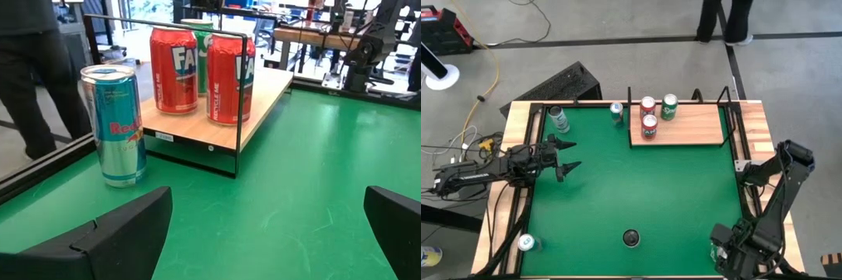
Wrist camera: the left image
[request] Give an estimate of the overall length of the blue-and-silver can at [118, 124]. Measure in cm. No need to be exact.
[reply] The longest visible dimension of the blue-and-silver can at [118, 124] is 14 cm.
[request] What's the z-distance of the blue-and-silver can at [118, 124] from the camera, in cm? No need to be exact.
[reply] The estimated depth of the blue-and-silver can at [118, 124] from the camera is 29 cm.
